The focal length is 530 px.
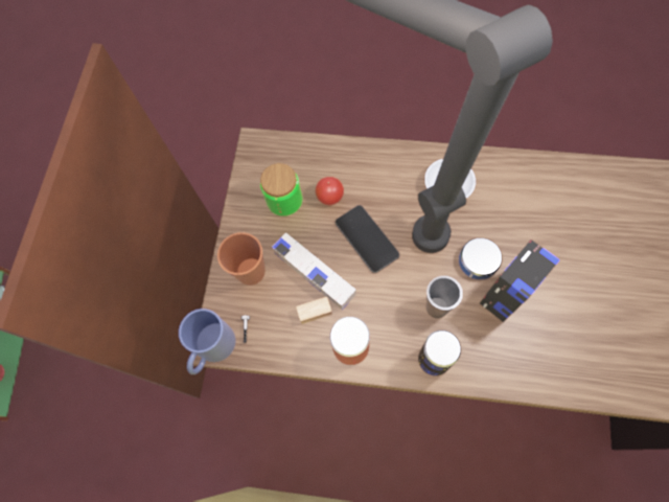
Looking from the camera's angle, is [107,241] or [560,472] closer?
[107,241]

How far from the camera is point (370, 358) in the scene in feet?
3.493

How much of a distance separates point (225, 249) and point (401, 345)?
407 mm

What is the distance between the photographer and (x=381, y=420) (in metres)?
1.857

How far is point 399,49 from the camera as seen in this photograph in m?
2.442

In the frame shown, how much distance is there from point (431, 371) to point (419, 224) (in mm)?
311

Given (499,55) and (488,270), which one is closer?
(499,55)

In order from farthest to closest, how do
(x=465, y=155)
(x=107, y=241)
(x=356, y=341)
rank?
(x=107, y=241)
(x=356, y=341)
(x=465, y=155)

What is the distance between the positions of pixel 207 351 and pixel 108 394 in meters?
1.174

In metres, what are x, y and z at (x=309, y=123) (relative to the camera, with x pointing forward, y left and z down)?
(2.320, 0.108, -0.558)

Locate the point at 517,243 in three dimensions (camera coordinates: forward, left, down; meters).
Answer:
(1.137, -0.395, -0.017)

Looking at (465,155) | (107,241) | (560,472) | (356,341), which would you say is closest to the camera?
(465,155)

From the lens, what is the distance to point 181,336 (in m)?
0.991

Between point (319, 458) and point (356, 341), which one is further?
point (319, 458)

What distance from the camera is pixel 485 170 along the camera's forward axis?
1.204 m

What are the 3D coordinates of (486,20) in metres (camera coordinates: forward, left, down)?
(0.579, -0.167, -0.253)

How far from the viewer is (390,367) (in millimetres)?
1056

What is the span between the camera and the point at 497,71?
56.7 centimetres

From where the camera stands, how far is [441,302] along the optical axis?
1.094 meters

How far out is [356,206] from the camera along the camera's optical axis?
117.9 cm

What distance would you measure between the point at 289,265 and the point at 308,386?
2.948 ft

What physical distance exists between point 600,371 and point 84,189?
1085 mm

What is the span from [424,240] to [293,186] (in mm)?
298
